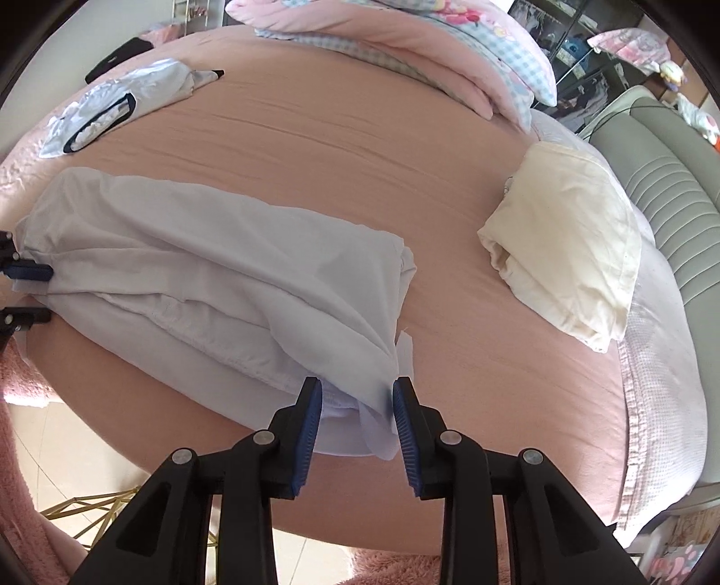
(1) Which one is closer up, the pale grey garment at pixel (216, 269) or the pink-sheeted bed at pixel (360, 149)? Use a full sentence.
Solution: Of the pink-sheeted bed at pixel (360, 149) and the pale grey garment at pixel (216, 269), the one nearer the lens is the pale grey garment.
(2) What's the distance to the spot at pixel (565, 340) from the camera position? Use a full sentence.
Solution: The estimated depth of the spot at pixel (565, 340) from the camera is 24.6cm.
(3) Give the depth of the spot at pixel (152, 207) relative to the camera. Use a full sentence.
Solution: The camera's distance to the spot at pixel (152, 207) comes out to 16.8cm.
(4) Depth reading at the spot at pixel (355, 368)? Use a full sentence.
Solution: The spot at pixel (355, 368) sits 12.9cm from the camera.
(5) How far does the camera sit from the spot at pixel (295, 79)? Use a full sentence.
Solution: The camera's distance to the spot at pixel (295, 79) comes out to 37.1cm.
